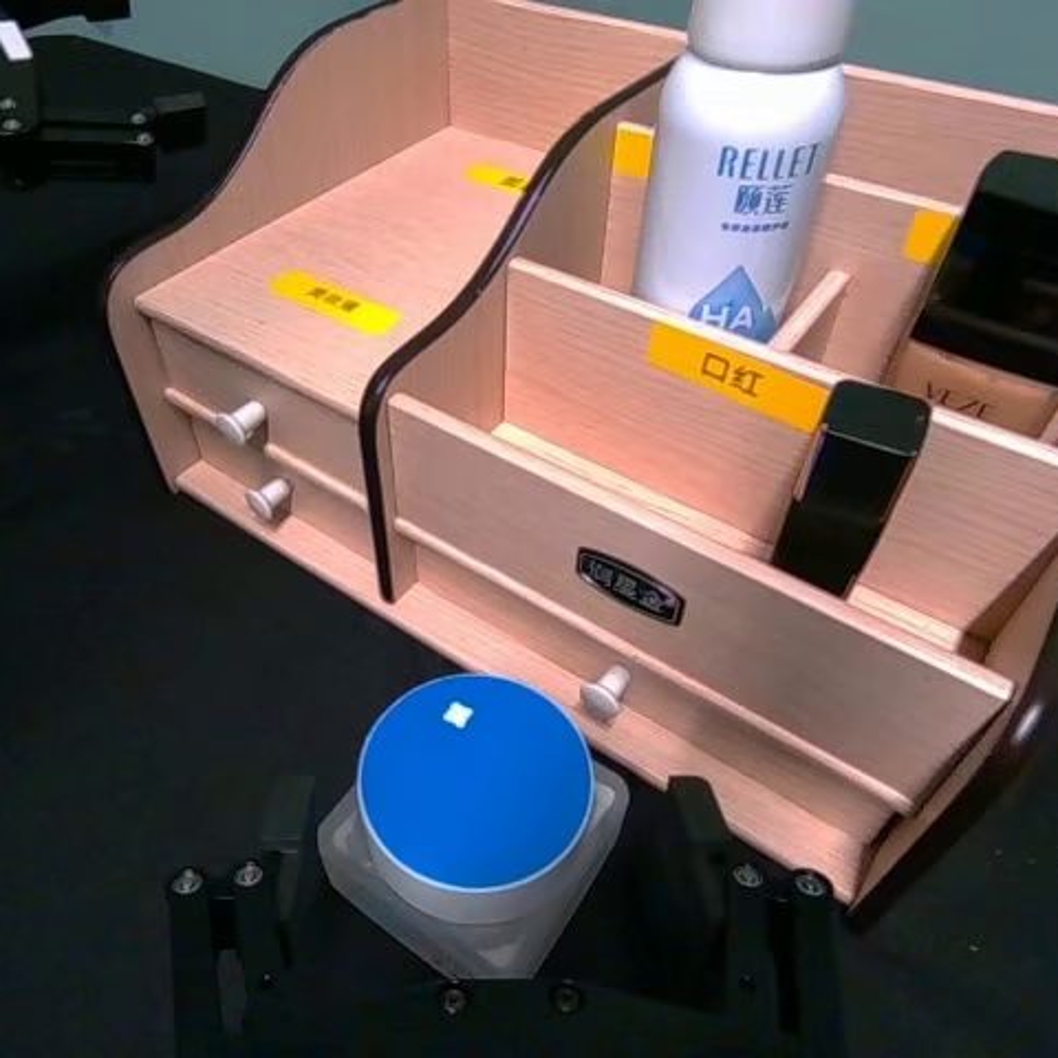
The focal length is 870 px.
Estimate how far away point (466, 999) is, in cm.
10.5
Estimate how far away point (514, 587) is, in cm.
24.7
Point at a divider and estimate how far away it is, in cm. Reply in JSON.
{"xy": [992, 497], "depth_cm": 20.1}
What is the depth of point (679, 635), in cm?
21.5
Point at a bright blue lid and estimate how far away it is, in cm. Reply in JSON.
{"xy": [472, 765], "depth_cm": 19.7}
